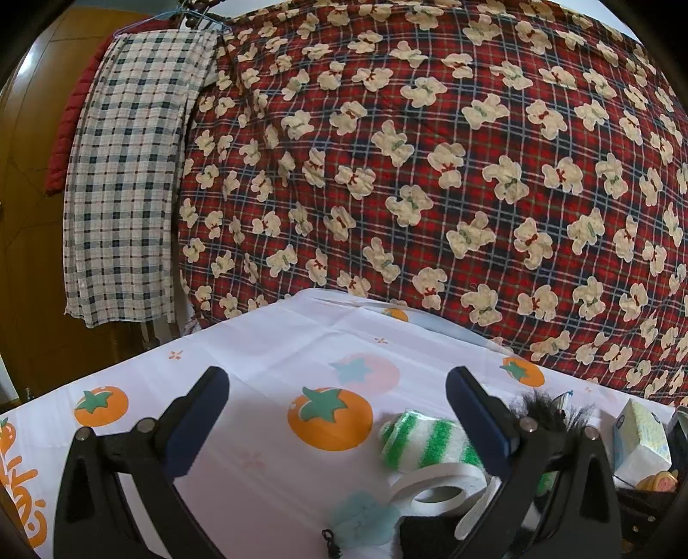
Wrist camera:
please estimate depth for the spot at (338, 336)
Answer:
376 mm
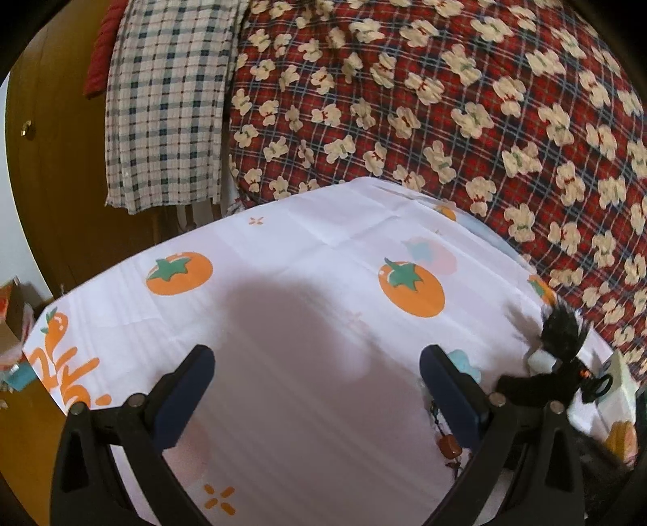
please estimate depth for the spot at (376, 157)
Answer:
494 mm
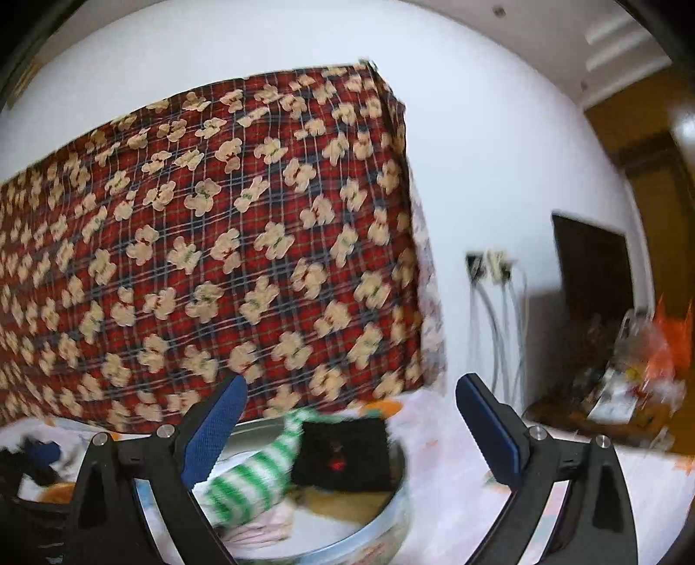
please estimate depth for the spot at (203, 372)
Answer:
440 mm
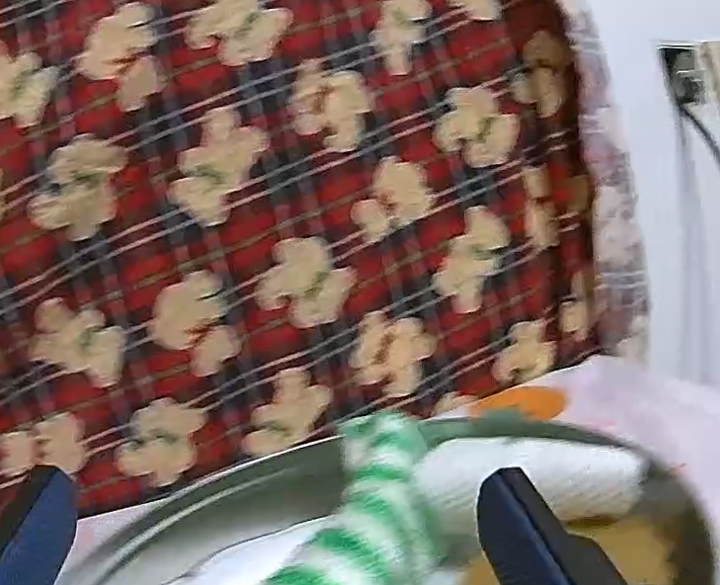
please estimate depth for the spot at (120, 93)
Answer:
396 mm
